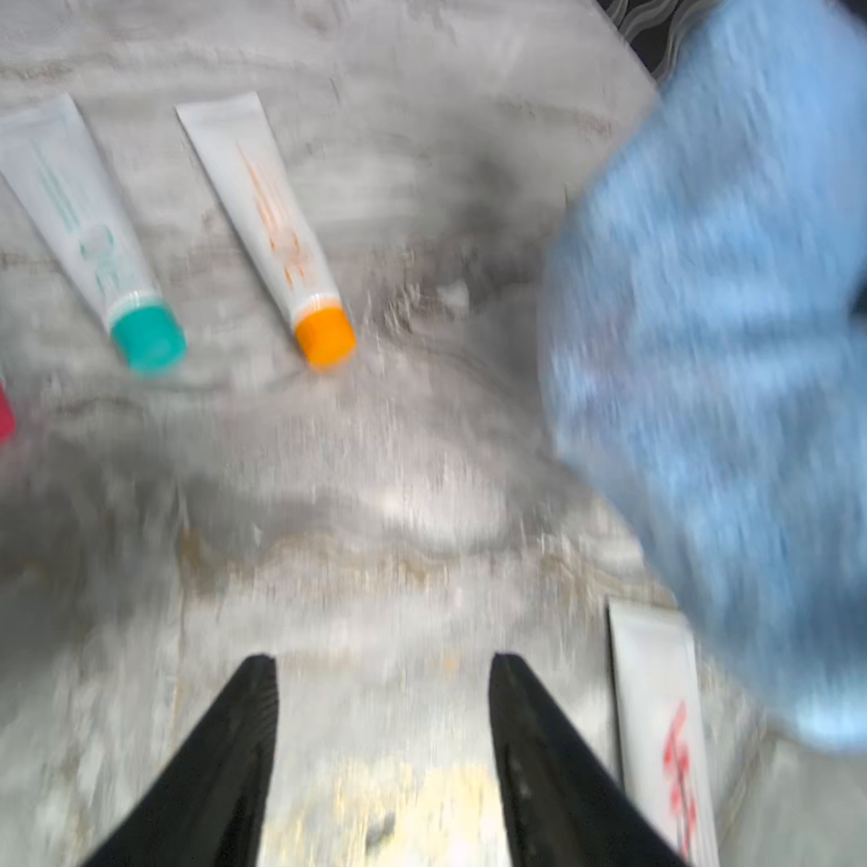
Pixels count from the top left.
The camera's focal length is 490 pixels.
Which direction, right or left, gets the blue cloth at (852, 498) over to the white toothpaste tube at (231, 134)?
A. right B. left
B
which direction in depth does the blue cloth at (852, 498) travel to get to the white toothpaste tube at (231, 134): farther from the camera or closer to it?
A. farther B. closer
A
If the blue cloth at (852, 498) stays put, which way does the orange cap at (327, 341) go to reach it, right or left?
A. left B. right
B
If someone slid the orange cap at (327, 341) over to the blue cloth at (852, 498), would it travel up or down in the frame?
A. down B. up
A
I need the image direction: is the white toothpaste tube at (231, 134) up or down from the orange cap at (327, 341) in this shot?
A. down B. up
B
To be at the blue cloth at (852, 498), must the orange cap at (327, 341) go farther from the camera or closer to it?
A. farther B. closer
B
